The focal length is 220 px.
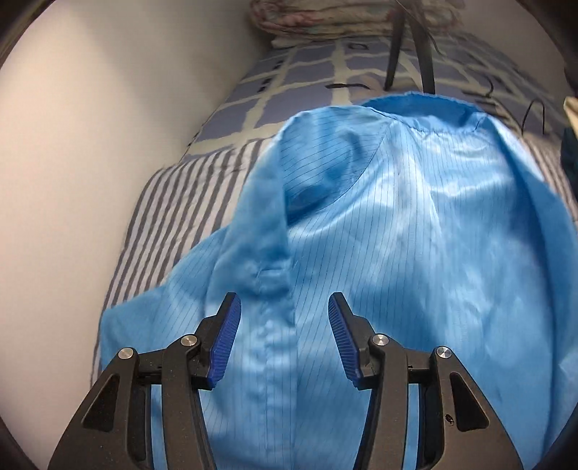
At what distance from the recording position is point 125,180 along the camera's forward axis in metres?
0.291

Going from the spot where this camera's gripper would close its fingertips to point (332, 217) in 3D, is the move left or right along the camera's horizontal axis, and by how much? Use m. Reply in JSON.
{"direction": "right", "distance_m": 0.035}

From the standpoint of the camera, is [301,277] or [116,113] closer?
[301,277]

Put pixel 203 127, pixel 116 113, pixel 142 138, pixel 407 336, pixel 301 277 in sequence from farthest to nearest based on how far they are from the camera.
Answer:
1. pixel 203 127
2. pixel 142 138
3. pixel 116 113
4. pixel 301 277
5. pixel 407 336

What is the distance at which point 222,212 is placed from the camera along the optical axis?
217 mm

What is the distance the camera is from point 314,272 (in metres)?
0.151

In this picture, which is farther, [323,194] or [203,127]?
[203,127]

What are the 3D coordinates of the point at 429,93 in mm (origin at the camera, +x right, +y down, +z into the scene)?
(173, -174, 177)

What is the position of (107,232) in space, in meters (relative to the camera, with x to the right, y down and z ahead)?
(-0.280, -0.011, 0.267)

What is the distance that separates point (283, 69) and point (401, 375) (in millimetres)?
592

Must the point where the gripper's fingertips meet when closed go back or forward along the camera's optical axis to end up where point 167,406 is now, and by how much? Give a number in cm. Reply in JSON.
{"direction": "back", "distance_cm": 8.9}

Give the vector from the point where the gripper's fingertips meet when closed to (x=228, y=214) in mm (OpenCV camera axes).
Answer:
(-56, -61, 84)

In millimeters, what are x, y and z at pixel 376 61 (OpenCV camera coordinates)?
(191, -368, 317)

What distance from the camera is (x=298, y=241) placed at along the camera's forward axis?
0.530 feet

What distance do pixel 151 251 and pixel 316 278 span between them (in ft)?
0.659

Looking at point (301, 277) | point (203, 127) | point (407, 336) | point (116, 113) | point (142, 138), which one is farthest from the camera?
point (203, 127)

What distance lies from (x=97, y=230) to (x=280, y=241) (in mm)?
300

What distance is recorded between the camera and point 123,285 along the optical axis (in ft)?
0.740

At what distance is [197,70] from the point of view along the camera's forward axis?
378mm

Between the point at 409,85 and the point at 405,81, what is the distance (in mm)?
19

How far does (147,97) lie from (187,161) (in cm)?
17.5

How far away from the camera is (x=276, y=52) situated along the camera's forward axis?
0.555 meters

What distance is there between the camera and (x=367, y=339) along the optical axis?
0.071 metres

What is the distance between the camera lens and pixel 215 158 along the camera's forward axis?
26.9cm

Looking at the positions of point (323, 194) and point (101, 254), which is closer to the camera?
point (323, 194)

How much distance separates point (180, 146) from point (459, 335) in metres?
0.502

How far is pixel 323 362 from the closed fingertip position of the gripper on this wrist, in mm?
46
